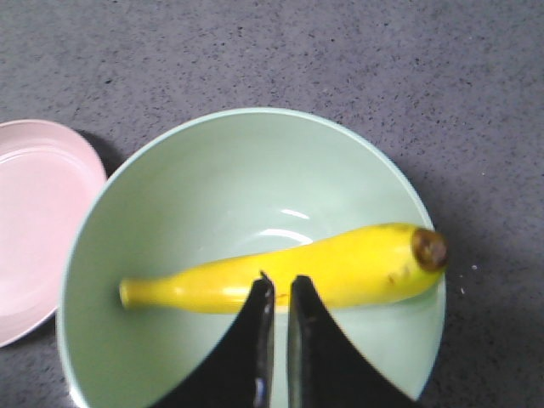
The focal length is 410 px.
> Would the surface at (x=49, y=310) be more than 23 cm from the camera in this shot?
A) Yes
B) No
A)
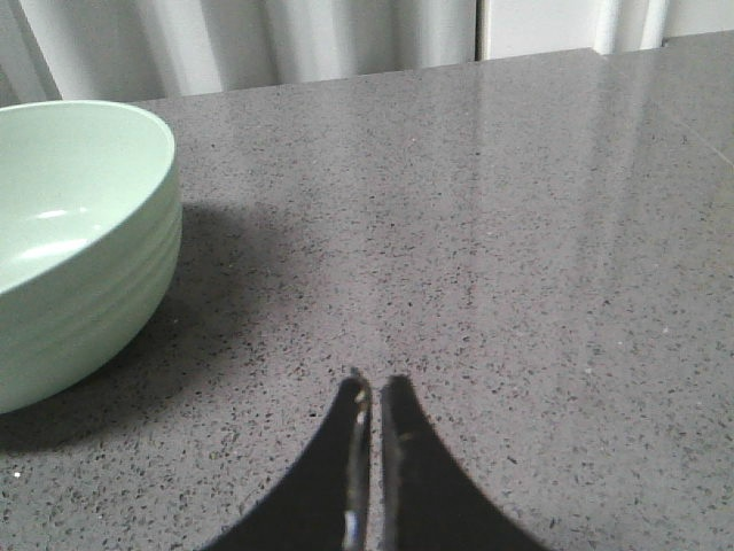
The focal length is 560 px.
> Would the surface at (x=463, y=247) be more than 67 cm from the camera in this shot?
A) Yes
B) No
B)
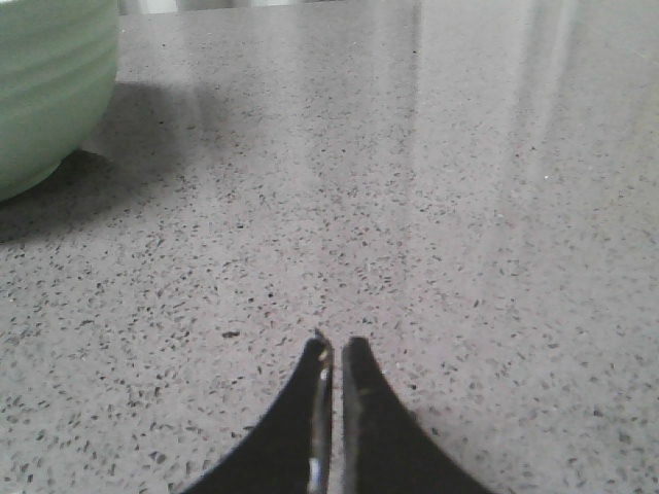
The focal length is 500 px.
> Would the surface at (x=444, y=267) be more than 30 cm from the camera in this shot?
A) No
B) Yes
A)
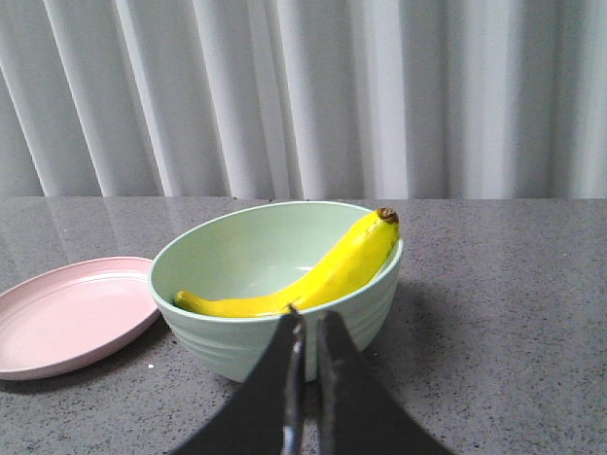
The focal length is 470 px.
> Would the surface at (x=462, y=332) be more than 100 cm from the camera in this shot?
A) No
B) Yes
A)
